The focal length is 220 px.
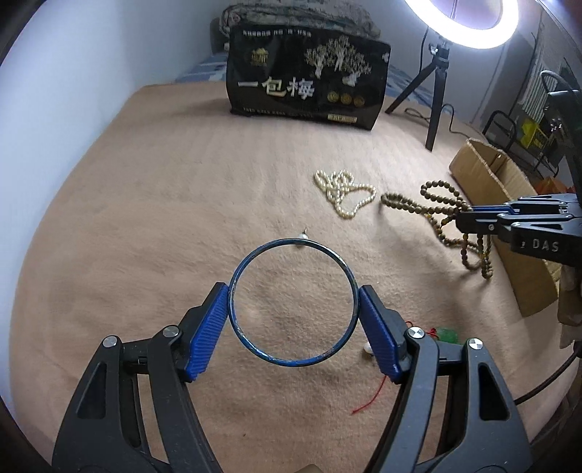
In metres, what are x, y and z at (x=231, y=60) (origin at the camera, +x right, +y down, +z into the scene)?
(-0.087, -0.242, 0.245)

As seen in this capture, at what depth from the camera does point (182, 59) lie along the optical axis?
0.516 m

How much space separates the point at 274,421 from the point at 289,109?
14.15 inches

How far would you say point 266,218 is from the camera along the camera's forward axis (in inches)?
7.63

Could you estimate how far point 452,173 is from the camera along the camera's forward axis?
0.272 m

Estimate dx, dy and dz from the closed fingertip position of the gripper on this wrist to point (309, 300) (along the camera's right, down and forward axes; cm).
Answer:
(1.3, 1.6, 2.4)

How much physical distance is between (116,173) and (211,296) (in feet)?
0.791

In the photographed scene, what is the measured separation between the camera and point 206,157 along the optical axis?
23.8cm

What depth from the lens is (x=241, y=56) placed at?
0.793 feet

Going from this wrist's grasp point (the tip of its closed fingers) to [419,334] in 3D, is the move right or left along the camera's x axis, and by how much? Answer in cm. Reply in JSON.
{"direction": "right", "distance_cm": 4.9}

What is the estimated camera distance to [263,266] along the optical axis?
16.7 centimetres

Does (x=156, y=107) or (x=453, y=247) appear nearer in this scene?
(x=453, y=247)

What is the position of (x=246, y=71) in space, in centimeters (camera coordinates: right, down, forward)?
(-6.5, -22.7, 25.7)

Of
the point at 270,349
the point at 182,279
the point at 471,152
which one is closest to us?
the point at 270,349

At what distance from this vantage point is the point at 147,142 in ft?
0.827

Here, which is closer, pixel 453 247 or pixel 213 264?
pixel 213 264

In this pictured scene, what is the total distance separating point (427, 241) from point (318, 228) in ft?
0.372

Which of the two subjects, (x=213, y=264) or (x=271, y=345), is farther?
(x=213, y=264)

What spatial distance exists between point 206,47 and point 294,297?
1.046 m

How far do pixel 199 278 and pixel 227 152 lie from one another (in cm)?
15.6

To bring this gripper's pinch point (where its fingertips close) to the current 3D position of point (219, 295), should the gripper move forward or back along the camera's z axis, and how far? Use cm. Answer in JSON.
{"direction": "back", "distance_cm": 3.0}

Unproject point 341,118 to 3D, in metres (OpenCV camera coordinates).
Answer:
(0.075, -0.169, 0.305)

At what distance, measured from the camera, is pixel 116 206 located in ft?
0.602

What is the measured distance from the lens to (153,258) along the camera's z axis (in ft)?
0.520

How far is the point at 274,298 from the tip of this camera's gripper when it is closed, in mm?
29

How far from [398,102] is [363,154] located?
0.223 m

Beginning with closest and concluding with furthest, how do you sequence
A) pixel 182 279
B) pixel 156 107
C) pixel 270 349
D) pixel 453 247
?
1. pixel 270 349
2. pixel 182 279
3. pixel 453 247
4. pixel 156 107
